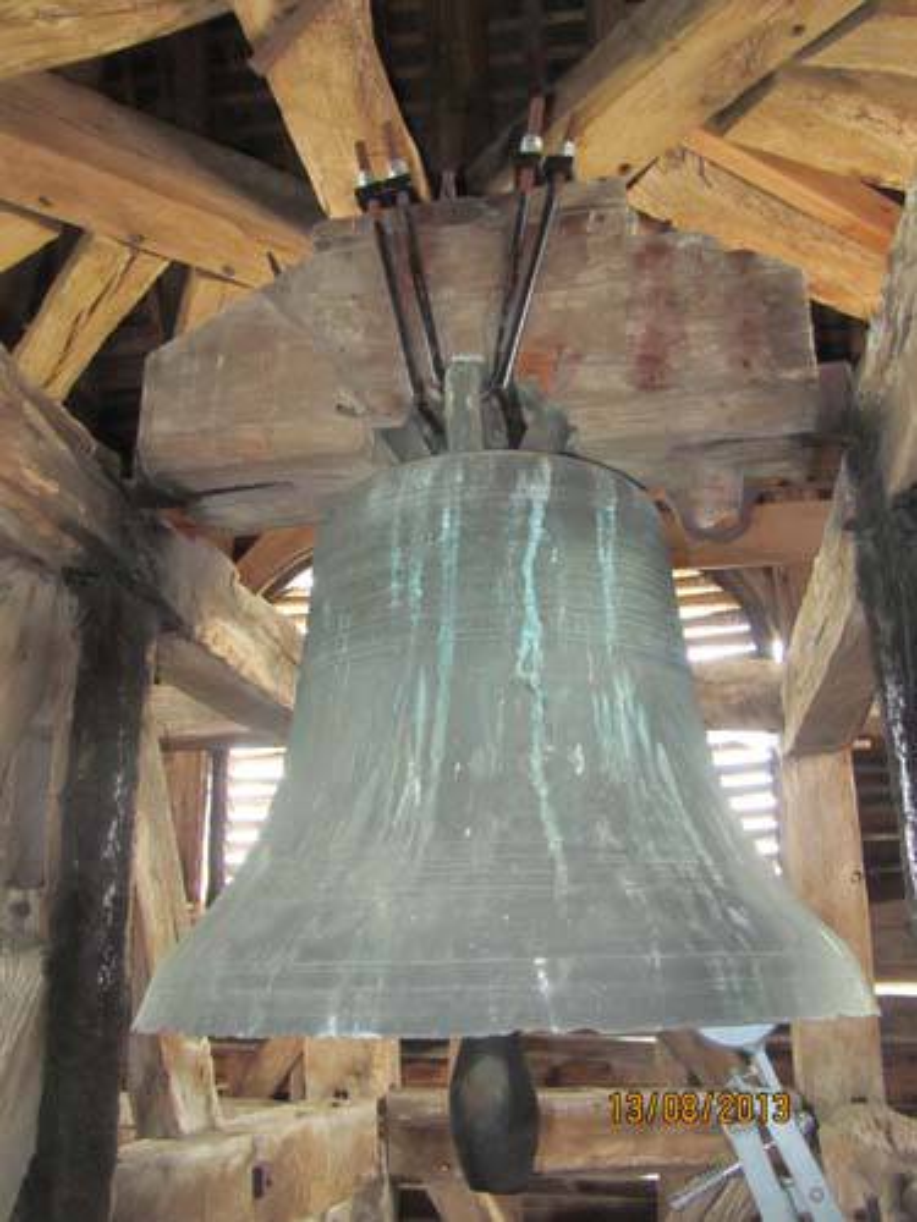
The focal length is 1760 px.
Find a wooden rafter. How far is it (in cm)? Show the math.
Position in the image: (761, 228)
Edge pixels: (646, 172), (879, 287)
Apparent size = √((879 - 646)² + (287 - 172)²) = 260 px
Real size ≈ 53.5 cm
Depth = focal length · real size / apparent size = 1760 · 53.5 / 260 = 362.2 cm
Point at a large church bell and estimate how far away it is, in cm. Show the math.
Position in the image: (497, 785)
Edge pixels: (504, 1189), (519, 279)
Apparent size = √((519 - 504)² + (1189 - 279)²) = 910 px
Real size ≈ 124.7 cm
Depth = focal length · real size / apparent size = 1760 · 124.7 / 910 = 241.2 cm
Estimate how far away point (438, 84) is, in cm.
400.2
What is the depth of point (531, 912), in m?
2.244
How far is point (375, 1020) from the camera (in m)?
2.183
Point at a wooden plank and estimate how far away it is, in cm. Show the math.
Position in the image: (585, 350)
Edge pixels: (145, 394), (810, 331)
Apparent size = √((810 - 145)² + (394 - 331)²) = 668 px
Real size ≈ 112.2 cm
Depth = focal length · real size / apparent size = 1760 · 112.2 / 668 = 295.6 cm
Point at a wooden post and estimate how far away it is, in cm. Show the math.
Position in the image: (842, 910)
Edge pixels: (820, 756), (844, 1103)
Apparent size = √((844 - 820)² + (1103 - 756)²) = 348 px
Real size ≈ 86.9 cm
Depth = focal length · real size / apparent size = 1760 · 86.9 / 348 = 439.5 cm
